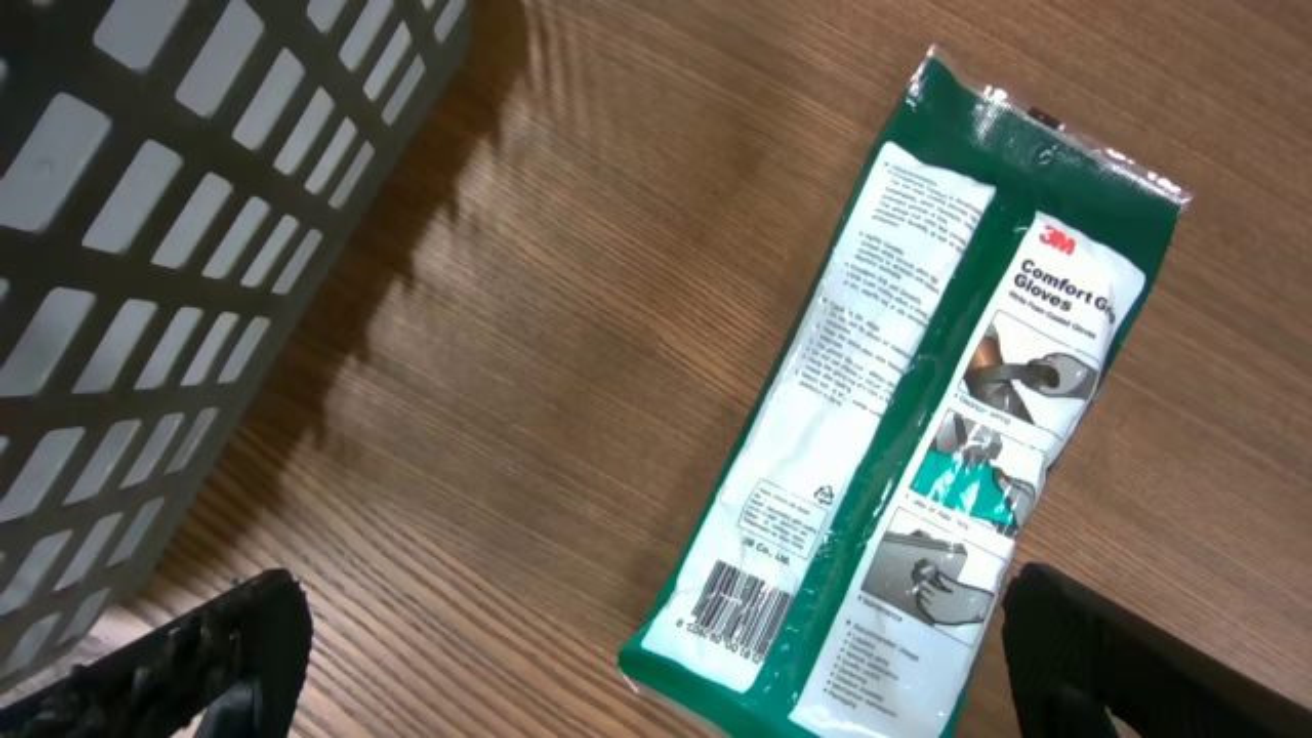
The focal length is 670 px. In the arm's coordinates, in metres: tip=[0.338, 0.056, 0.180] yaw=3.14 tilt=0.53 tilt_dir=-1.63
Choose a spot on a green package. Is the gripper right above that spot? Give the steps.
Green package: pixel (808, 636)
Going straight down, the gripper lands at: (641, 482)
Error right in the picture ≈ 0.068 m
Error up in the picture ≈ -0.061 m
Picture right, in the arm's axes = (cos(yaw), sin(yaw)) = (cos(3.14), sin(3.14)) = (-1.000, 0.002)
Picture up, in the arm's axes = (-sin(yaw), cos(yaw)) = (-0.002, -1.000)
Move = error right · picture right + error up · picture up = 0.068 · (-1.000, 0.002) + (-0.061) · (-0.002, -1.000) = (-0.068, 0.061) m
Target = tip + move = (0.338, 0.056) + (-0.068, 0.061) = (0.270, 0.117) m
Length of the move = √((-0.068)² + 0.061²) = 0.091 m
Lined up (within 0.02 m)? 0.091 ≥ 0.02, so no
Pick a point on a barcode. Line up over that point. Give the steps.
Barcode: pixel (741, 607)
Going straight down, the gripper lands at: (641, 482)
Error right in the picture ≈ 0.040 m
Error up in the picture ≈ -0.049 m
Picture right, in the arm's axes = (cos(yaw), sin(yaw)) = (cos(3.14), sin(3.14)) = (-1.000, 0.002)
Picture up, in the arm's axes = (-sin(yaw), cos(yaw)) = (-0.002, -1.000)
Move = error right · picture right + error up · picture up = 0.040 · (-1.000, 0.002) + (-0.049) · (-0.002, -1.000) = (-0.040, 0.049) m
Target = tip + move = (0.338, 0.056) + (-0.040, 0.049) = (0.298, 0.105) m
Length of the move = √((-0.040)² + 0.049²) = 0.063 m
Lined up already (within 0.02 m)? 0.063 ≥ 0.02, so no
